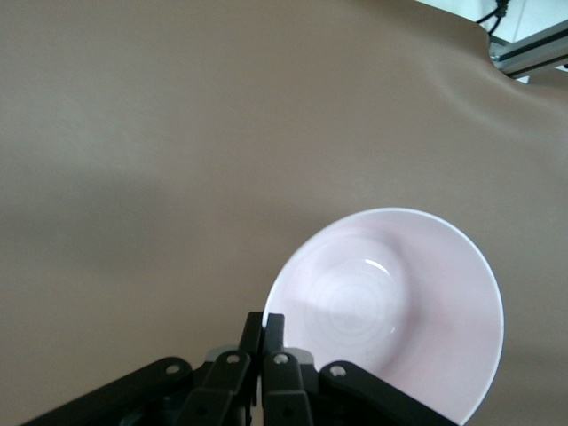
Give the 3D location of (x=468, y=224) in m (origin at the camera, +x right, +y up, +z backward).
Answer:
(0.286, -0.013, -0.540)

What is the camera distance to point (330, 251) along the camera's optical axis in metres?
0.183

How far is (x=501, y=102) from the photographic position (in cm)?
52.5

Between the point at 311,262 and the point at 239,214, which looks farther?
the point at 239,214

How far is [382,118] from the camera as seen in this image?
489 mm

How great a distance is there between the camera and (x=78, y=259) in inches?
16.69

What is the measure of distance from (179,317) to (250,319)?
343 millimetres

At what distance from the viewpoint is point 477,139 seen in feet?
1.724

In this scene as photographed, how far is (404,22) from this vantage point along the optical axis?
0.479m

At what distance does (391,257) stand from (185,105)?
34.8cm

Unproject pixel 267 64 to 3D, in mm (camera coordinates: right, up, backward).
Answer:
(-25, 199, -447)

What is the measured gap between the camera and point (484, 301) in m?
0.159

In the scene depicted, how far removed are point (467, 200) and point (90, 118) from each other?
1.773 feet

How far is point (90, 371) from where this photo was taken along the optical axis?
0.441m

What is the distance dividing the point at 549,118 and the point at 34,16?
2.388 ft

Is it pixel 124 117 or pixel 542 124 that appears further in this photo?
pixel 542 124

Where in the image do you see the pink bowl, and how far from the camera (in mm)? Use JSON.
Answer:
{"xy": [390, 302], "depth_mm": 190}

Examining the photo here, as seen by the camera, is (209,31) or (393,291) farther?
(209,31)
